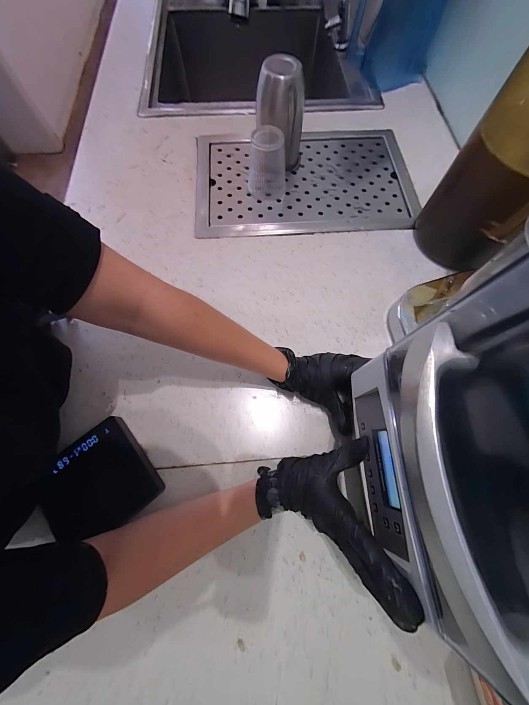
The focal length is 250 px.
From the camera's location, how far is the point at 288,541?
1.046 feet

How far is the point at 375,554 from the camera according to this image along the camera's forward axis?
0.212 metres

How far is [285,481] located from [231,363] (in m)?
0.149

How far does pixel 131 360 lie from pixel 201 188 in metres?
0.374

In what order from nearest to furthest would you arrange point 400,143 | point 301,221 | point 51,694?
point 51,694 < point 301,221 < point 400,143

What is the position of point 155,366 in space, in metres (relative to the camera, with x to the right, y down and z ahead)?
(-0.167, 0.022, 0.388)

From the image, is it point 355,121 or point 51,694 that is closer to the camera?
point 51,694

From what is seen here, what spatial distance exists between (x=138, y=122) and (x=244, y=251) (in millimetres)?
449

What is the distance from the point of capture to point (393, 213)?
49.8 cm

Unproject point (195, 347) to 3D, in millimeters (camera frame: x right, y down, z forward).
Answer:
(-77, -5, 284)

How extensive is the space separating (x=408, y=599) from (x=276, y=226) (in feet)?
1.721

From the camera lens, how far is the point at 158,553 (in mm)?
266

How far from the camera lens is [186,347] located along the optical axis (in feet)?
0.928

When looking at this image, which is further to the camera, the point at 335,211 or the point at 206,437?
the point at 335,211

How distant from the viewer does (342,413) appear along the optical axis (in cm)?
33.6

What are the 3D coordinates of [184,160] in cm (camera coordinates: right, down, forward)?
(-17.3, -41.2, 54.6)

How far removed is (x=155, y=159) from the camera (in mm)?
544

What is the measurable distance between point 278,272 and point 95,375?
13.41 inches

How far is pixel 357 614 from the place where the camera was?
0.293 m

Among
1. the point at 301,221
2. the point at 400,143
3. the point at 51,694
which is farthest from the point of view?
the point at 400,143

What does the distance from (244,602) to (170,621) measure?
0.087 metres

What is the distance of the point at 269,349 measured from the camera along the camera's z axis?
337 mm

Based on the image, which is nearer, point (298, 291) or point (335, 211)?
point (298, 291)
